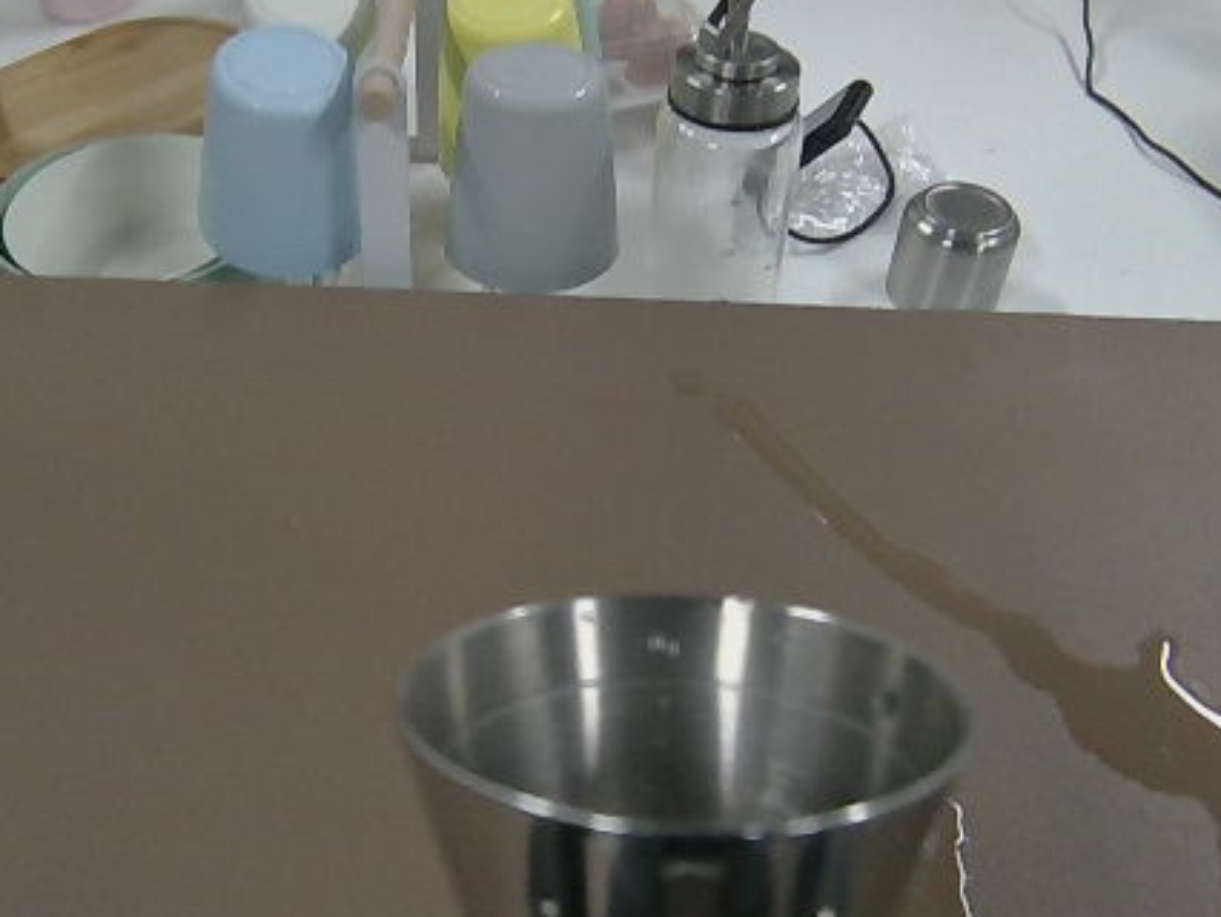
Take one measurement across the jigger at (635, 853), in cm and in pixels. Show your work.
True span ≈ 6.7 cm
Endpoints: (442, 853), (918, 853)
Apparent span = 918 - 442 = 476 px
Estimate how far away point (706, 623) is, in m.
0.236
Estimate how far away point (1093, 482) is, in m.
0.443
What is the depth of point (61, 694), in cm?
36.8
